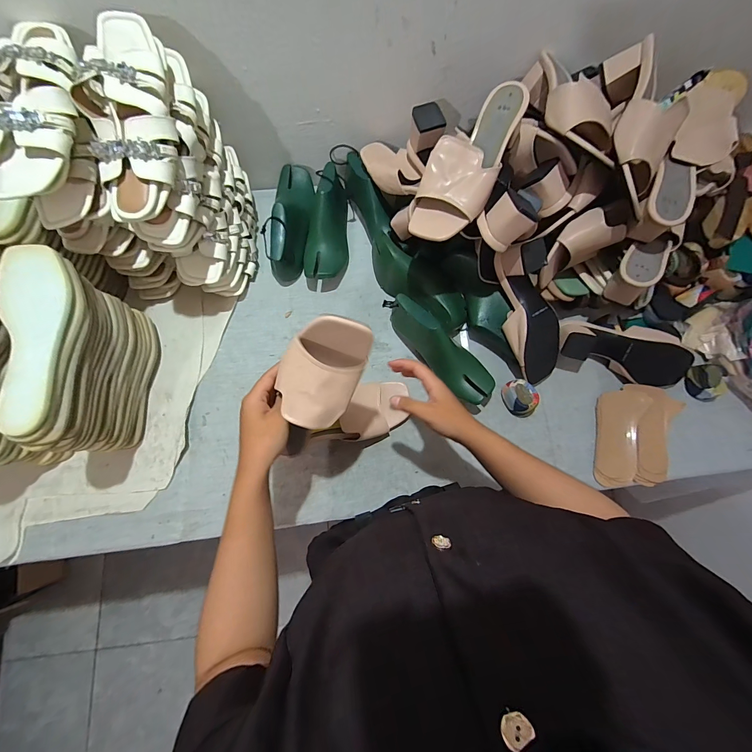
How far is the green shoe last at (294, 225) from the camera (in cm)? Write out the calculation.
Edge pixels: (300, 165), (280, 284)
Actual span ≈ 24.0 cm
Apparent span = √((300 − 280)² + (284 − 165)²) = 121 px
Focal length ≈ 330 px
Depth = focal length × actual span ÷ apparent span = 330 × 24.0 ÷ 121 = 65.5 cm
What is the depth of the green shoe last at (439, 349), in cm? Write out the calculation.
Edge pixels: (386, 300), (488, 401)
Actual span ≈ 25.8 cm
Apparent span = √((488 − 386)² + (401 − 300)²) = 144 px
Depth = focal length × actual span ÷ apparent span = 330 × 25.8 ÷ 144 = 59.1 cm
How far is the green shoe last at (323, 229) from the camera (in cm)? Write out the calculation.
Edge pixels: (327, 162), (327, 280)
Actual span ≈ 23.2 cm
Apparent span = 280 − 162 = 118 px
Depth = focal length × actual span ÷ apparent span = 330 × 23.2 ÷ 118 = 64.9 cm
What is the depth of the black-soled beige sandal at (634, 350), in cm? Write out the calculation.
Edge pixels: (559, 342), (694, 363)
Actual span ≈ 24.6 cm
Apparent span = √((694 − 559)² + (363 − 342)²) = 137 px
Depth = focal length × actual span ÷ apparent span = 330 × 24.6 ÷ 137 = 59.3 cm
